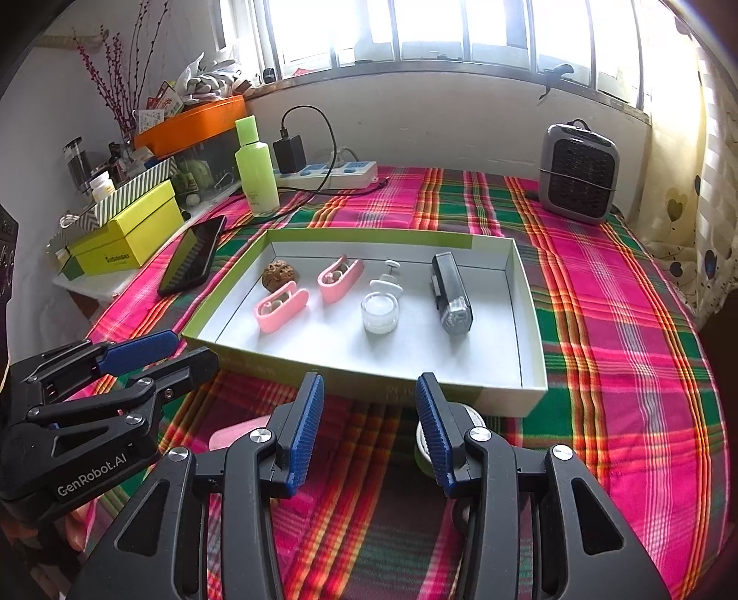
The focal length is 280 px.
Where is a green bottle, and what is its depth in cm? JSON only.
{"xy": [256, 166], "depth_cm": 33.8}
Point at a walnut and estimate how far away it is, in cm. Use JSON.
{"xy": [278, 274], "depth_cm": 23.7}
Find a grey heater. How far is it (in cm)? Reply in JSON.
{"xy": [579, 173], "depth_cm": 26.3}
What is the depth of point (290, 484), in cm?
6.5
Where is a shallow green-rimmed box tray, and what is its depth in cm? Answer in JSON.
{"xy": [530, 397], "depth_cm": 12.8}
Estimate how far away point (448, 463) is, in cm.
7.0
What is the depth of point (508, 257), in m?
0.227
